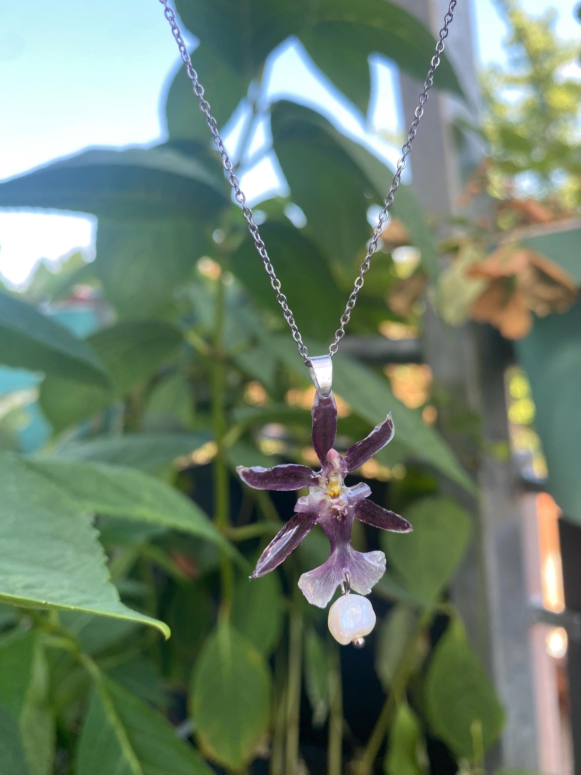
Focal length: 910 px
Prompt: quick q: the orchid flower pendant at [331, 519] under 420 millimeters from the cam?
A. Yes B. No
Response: A.

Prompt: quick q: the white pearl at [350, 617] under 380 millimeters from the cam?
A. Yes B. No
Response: A.

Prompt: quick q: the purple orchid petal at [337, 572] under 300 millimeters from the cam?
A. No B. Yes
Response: B.

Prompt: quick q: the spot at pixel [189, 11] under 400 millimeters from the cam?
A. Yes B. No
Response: A.

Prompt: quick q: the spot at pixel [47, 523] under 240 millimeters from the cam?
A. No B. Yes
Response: B.

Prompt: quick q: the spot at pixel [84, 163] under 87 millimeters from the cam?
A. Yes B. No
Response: B.

